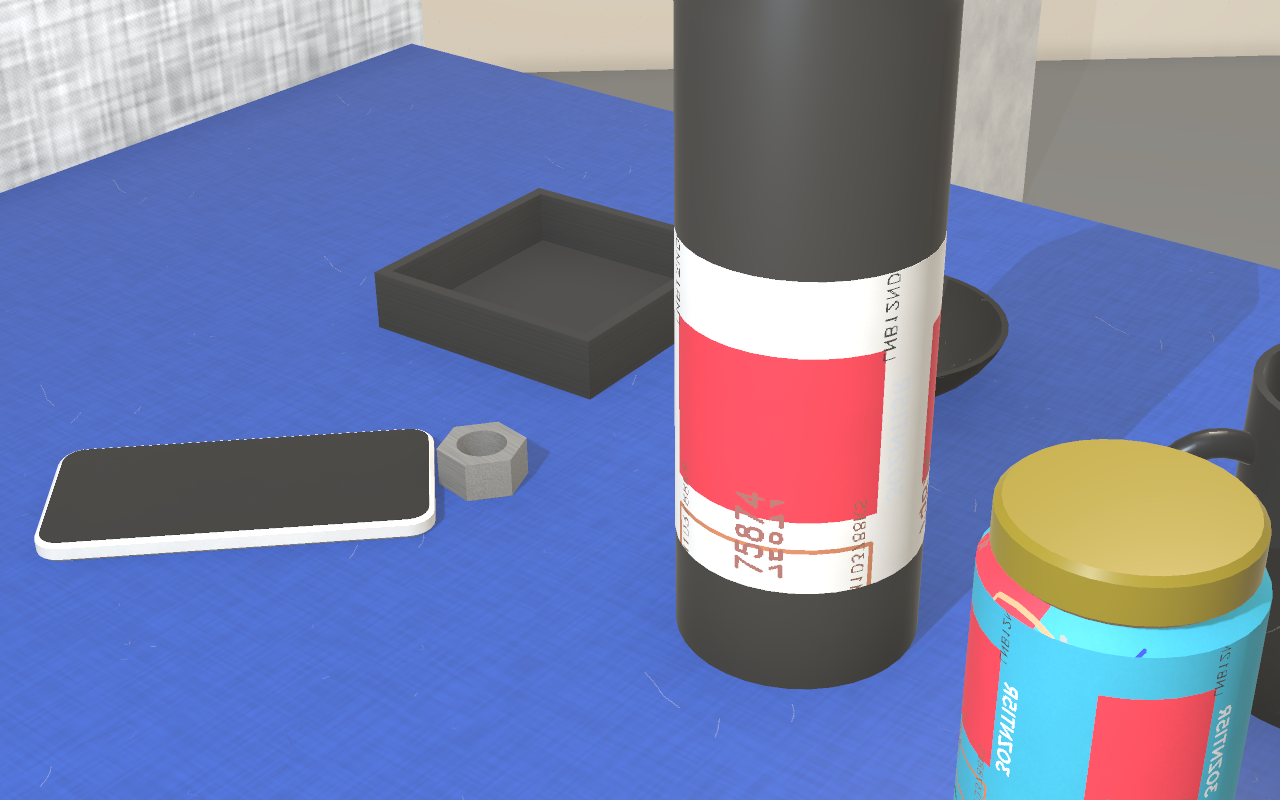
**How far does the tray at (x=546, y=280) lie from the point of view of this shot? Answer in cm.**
91.4

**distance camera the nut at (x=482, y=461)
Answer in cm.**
73.4

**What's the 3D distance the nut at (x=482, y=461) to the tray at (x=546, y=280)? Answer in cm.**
19.9

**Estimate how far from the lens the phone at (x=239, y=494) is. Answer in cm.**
73.2

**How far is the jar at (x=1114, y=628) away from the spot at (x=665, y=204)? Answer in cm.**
59.9

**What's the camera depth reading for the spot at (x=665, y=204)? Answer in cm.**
100.4

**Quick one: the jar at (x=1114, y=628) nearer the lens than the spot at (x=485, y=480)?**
yep

